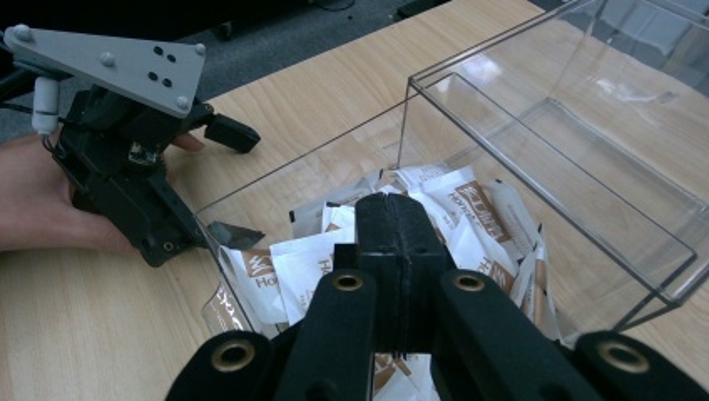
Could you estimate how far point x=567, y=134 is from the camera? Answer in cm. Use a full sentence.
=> From the viewpoint of this photo, point x=567, y=134 is 32.3 cm away.
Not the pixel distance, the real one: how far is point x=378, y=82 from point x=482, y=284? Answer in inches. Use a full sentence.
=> distance from point x=378, y=82 to point x=482, y=284 is roughly 12.6 in
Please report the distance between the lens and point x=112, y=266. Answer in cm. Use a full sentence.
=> Point x=112, y=266 sits 26.0 cm from the camera.
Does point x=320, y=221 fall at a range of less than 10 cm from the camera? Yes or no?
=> No.
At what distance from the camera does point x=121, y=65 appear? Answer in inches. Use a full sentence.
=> Point x=121, y=65 lies at roughly 6.7 in from the camera.
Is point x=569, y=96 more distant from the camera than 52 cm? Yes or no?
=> No.
